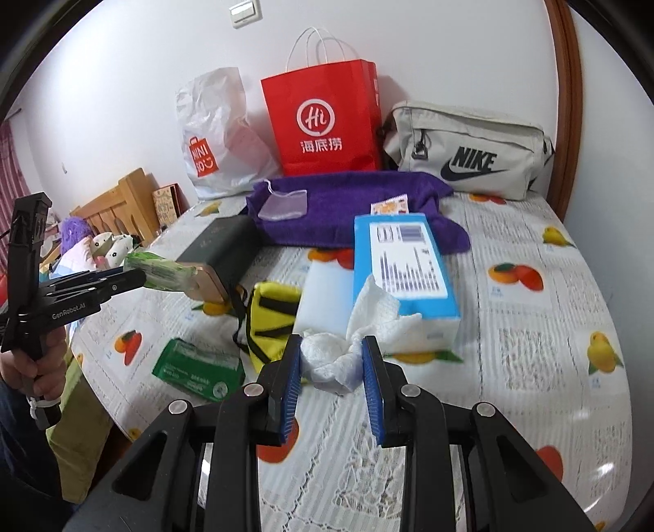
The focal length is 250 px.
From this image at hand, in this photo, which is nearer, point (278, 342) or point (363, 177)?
point (278, 342)

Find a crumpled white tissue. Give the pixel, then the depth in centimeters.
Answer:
(339, 360), 11.3 centimeters

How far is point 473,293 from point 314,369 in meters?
0.231

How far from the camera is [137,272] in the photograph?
0.191m

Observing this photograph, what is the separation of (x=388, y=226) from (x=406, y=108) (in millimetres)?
319

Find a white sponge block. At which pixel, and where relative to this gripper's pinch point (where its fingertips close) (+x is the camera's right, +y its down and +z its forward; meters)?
(323, 298), offset (-0.009, -0.019, 0.085)

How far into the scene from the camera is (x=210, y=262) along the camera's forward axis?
278 millimetres

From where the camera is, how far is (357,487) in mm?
143

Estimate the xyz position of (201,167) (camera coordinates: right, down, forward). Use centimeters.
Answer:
(-32.0, -27.1, 51.3)

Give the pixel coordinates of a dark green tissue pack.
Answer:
(196, 370)

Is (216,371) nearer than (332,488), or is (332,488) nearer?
(332,488)

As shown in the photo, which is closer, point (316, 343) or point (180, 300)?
point (316, 343)

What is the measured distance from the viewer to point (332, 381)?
0.355ft

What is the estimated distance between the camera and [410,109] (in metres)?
0.399

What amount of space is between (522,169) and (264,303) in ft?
1.723

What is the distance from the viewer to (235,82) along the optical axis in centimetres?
40.7

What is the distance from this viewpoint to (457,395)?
0.601 feet

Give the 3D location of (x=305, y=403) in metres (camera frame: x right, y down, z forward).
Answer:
(-0.024, 0.111, 0.204)

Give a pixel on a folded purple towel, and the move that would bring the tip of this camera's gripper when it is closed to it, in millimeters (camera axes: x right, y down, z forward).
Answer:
(351,204), offset (34, -170, 315)

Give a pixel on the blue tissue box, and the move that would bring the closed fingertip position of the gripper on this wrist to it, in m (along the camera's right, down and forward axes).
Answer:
(402, 266), offset (0.064, -0.048, 0.098)

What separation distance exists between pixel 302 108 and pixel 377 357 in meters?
0.528

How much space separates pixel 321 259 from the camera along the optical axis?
0.345m
